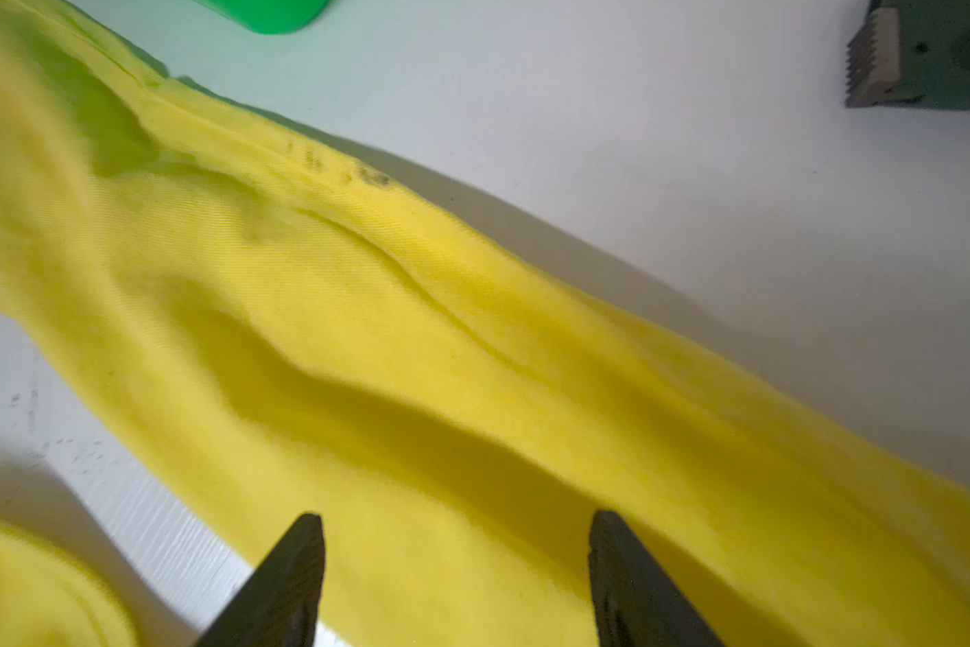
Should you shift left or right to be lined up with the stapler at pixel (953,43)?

right

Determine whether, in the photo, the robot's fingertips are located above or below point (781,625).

above

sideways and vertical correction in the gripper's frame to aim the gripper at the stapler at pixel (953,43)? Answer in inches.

right: 6.6 inches / up: 3.3 inches

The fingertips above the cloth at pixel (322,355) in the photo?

no

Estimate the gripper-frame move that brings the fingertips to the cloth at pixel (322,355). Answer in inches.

left: 2.2 inches / down: 1.2 inches / forward: 4.1 inches

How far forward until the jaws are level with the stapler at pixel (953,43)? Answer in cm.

10.5 centimeters

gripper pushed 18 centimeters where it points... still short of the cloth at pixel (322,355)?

no

